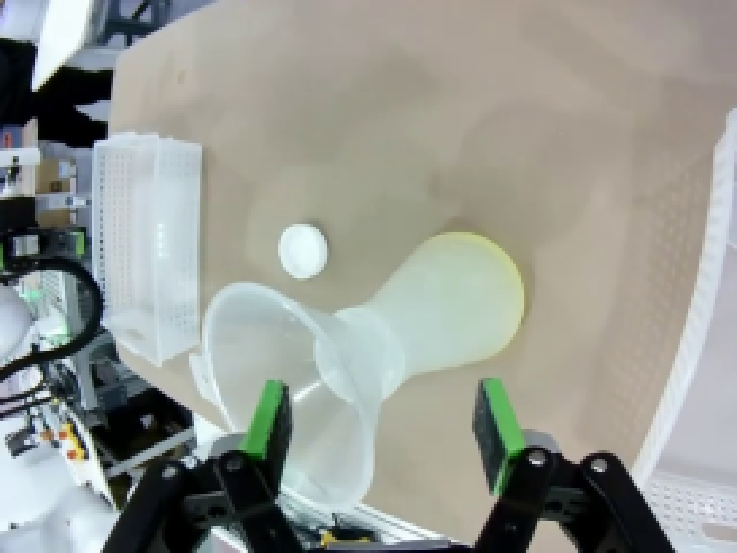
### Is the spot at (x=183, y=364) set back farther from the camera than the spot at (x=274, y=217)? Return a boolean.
true

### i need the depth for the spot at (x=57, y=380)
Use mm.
From where the picture was taken, the spot at (x=57, y=380) is about 1491 millimetres away.

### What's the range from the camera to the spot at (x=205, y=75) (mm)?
The range from the camera to the spot at (x=205, y=75) is 463 millimetres.

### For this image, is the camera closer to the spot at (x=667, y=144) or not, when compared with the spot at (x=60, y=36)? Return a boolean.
true

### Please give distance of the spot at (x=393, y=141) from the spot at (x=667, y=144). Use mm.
Measured point to point, the spot at (x=393, y=141) and the spot at (x=667, y=144) are 226 millimetres apart.

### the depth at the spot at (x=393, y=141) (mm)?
The z-distance from the camera to the spot at (x=393, y=141) is 350 millimetres.

